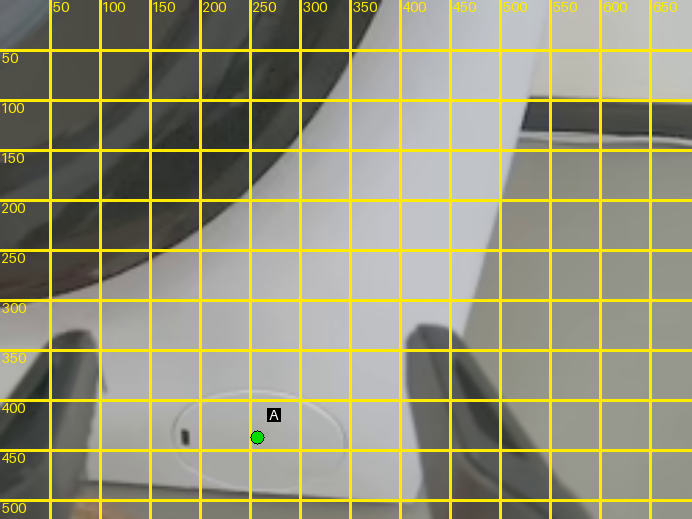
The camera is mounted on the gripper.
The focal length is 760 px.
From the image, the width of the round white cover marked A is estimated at 11.1 centimetres.
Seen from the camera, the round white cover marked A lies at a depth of 48.9 centimetres.
